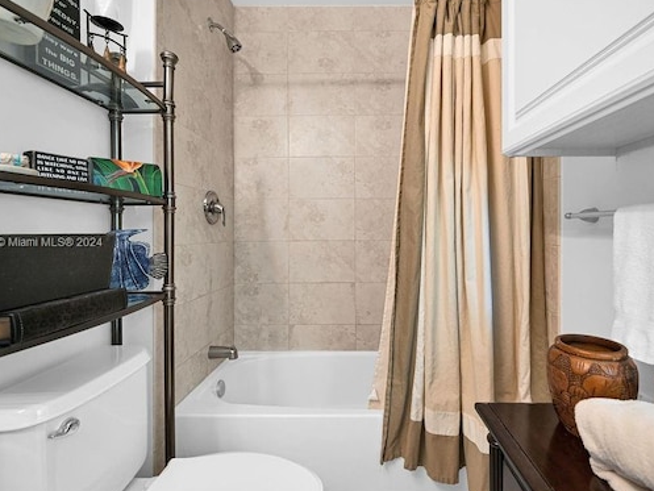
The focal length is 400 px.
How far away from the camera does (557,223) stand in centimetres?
134

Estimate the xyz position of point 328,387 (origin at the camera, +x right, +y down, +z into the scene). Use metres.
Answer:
(0.01, 0.80, 2.23)

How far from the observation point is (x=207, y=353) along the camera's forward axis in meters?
1.91

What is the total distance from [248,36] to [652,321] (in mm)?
2297

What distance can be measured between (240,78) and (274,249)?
991 mm

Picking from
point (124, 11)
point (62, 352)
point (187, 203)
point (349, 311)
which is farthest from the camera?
point (349, 311)

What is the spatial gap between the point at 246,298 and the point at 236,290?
0.25ft

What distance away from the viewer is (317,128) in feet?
7.42

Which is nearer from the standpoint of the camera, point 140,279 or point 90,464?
point 90,464

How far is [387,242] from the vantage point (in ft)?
7.46

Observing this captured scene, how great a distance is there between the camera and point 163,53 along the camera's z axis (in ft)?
4.30

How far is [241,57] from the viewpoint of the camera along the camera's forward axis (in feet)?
7.46

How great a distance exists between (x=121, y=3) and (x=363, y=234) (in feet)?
4.85

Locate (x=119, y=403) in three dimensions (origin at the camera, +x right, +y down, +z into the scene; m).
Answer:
(-0.53, 0.40, 1.05)

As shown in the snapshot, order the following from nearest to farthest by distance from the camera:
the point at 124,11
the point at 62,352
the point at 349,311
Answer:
the point at 62,352, the point at 124,11, the point at 349,311

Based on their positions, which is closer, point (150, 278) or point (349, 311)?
point (150, 278)

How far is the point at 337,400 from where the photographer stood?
7.26 feet

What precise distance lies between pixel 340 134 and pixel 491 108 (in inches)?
38.1

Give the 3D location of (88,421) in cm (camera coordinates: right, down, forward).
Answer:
(-54, 40, 94)

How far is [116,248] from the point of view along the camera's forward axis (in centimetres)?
117

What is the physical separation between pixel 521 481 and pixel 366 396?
5.31 ft

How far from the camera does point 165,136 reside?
4.48ft

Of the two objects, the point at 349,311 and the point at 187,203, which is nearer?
the point at 187,203
